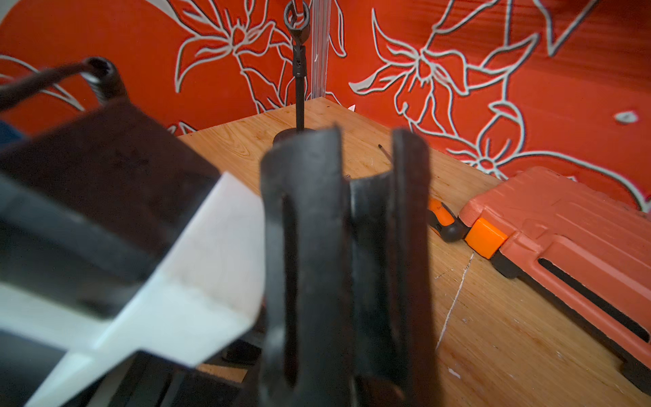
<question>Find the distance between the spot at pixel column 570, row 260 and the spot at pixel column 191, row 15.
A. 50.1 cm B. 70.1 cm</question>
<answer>B.</answer>
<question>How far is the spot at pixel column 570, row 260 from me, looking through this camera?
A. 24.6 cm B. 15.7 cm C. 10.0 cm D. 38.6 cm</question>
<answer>A.</answer>
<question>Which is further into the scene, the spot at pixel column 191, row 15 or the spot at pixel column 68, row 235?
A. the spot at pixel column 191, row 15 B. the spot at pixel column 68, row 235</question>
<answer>A.</answer>
